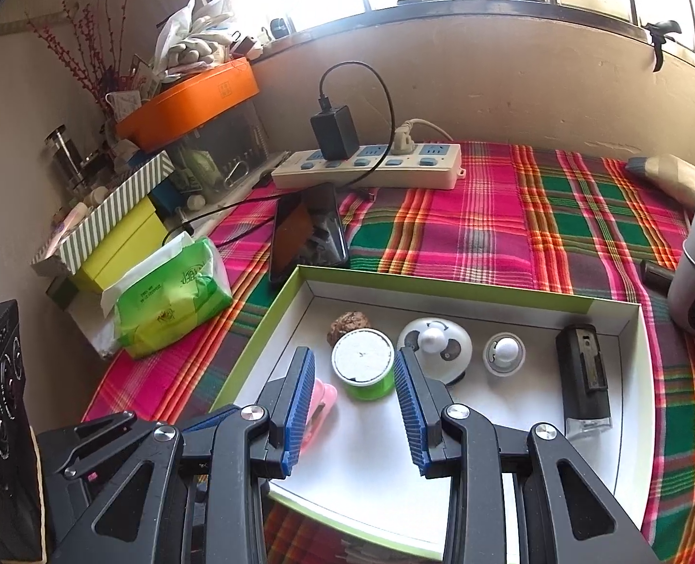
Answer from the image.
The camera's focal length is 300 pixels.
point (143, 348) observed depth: 0.24 meters.
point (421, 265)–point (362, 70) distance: 0.35 meters.
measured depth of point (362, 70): 0.38 meters.
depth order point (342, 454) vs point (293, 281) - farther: Point (293, 281).
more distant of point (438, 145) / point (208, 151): Point (208, 151).
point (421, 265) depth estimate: 0.23 meters.
